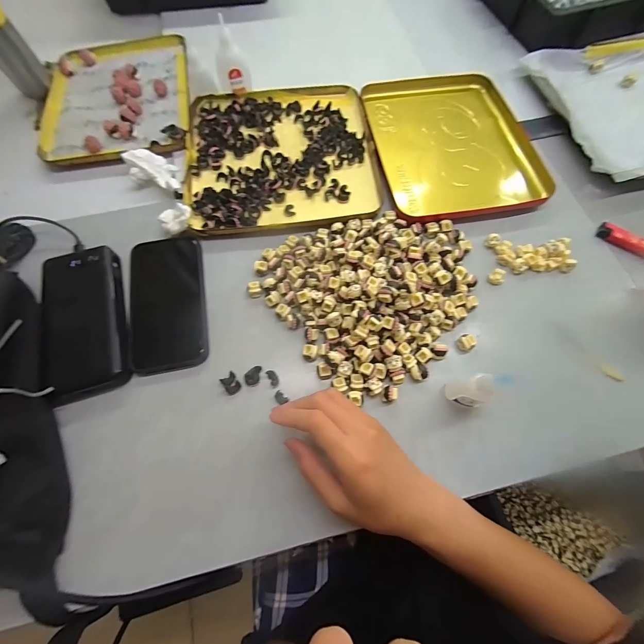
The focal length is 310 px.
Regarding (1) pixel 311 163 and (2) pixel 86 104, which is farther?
(2) pixel 86 104

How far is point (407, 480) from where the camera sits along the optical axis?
236mm

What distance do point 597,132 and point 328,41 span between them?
44.4 centimetres

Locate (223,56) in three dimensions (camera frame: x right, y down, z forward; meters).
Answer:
(-0.133, -0.357, 0.416)

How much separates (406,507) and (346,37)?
710 millimetres

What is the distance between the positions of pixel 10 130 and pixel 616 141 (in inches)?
33.70

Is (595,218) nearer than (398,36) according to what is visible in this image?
Yes

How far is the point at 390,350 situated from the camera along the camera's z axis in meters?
0.298

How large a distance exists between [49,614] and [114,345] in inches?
8.56

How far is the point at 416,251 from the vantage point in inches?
13.50

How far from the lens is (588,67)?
0.483 metres

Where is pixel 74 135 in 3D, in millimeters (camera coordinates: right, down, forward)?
(-343, -259, 428)

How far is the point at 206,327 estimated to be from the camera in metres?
0.328

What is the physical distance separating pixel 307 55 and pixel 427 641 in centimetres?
79.9

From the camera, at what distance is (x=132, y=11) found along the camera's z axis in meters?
0.539

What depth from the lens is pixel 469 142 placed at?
16.92 inches

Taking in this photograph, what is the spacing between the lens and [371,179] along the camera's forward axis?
0.403m

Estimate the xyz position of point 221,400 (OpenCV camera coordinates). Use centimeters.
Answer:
(-9.9, 7.6, 30.2)

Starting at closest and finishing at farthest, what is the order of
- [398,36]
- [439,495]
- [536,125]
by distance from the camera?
1. [439,495]
2. [536,125]
3. [398,36]

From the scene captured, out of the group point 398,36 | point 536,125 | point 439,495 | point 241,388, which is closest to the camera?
point 439,495

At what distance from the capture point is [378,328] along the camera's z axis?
29.8cm

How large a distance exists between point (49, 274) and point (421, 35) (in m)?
0.678

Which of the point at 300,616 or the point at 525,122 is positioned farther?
the point at 525,122
